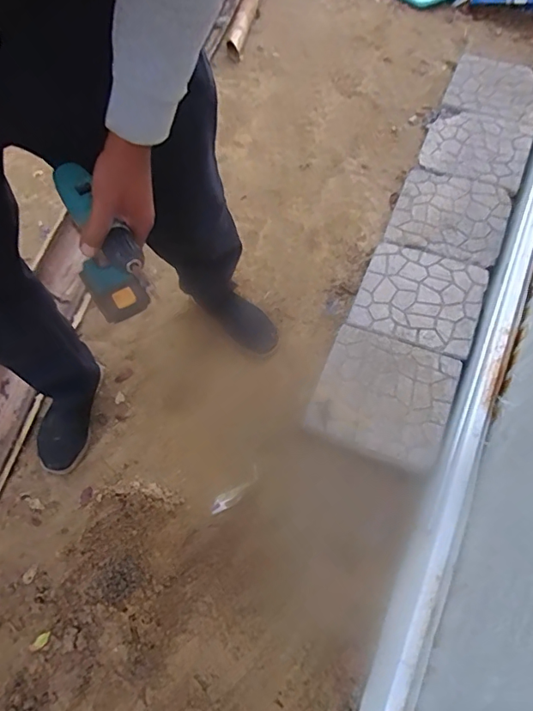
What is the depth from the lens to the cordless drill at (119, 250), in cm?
66.0
